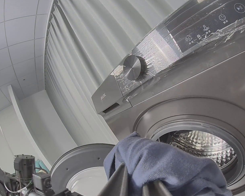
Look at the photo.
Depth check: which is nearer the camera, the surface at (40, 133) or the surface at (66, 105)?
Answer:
The surface at (66, 105)
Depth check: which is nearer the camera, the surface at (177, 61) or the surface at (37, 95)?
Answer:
The surface at (177, 61)
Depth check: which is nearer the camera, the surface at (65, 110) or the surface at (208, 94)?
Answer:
The surface at (208, 94)
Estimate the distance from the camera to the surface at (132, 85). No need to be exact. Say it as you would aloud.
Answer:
Twenty-seven centimetres
